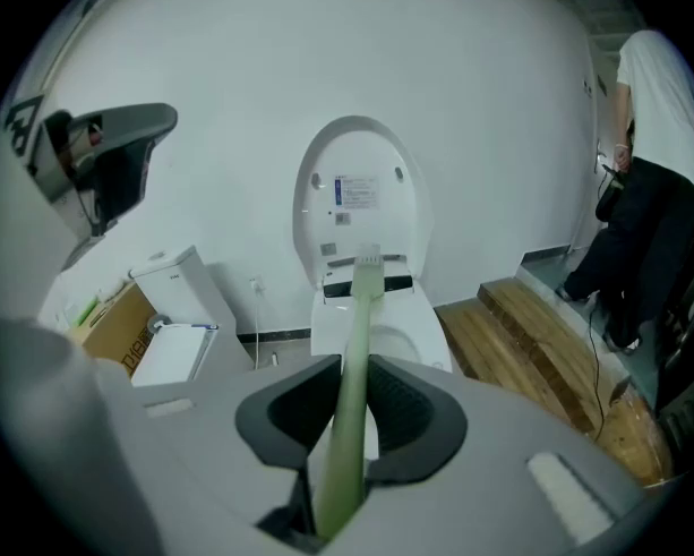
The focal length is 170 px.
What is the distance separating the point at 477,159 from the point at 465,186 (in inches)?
5.08

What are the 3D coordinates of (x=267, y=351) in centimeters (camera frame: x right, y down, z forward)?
(-46.7, 43.3, 91.8)

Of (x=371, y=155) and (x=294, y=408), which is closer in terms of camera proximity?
(x=294, y=408)

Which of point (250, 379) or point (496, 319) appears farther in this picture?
point (496, 319)

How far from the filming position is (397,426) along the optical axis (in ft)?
0.230

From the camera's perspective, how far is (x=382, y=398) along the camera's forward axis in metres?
0.086

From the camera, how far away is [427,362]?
0.384 m

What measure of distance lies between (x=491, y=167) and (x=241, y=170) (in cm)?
100.3

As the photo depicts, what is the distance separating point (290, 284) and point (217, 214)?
419 millimetres

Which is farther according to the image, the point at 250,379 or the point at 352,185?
the point at 352,185

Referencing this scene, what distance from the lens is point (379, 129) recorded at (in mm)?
411

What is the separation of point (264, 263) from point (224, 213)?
25.4cm

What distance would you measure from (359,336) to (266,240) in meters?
0.630

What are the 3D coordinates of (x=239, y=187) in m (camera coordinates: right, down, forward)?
(-0.385, -0.317, 0.507)

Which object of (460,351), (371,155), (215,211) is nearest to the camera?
(371,155)

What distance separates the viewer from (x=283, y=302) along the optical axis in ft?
2.671

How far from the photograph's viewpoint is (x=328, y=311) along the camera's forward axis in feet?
1.735

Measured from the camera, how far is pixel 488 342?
71.1cm

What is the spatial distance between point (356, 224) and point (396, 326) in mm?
348

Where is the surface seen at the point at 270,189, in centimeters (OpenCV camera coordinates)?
(-27.0, -30.3, 52.4)

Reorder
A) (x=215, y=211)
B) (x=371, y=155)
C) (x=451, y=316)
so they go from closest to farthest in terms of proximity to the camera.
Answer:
(x=371, y=155) < (x=215, y=211) < (x=451, y=316)

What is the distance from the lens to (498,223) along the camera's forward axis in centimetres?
66.8

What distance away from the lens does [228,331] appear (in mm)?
663
